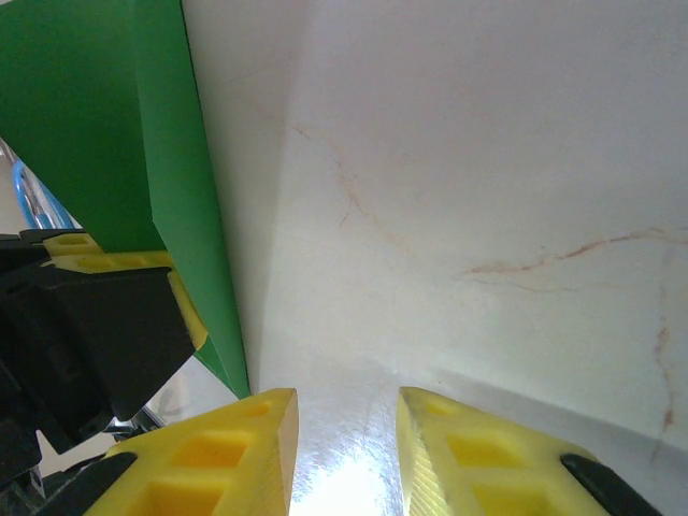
### The spot at 501,34 is less than 0.14m from camera, true? Answer yes or no.
Yes.

### what depth is the spot at 270,174 at
0.139m.

### Ranking the spot at 170,112 and the spot at 539,226 by distance from the camera, which comes out farther?
The spot at 170,112.

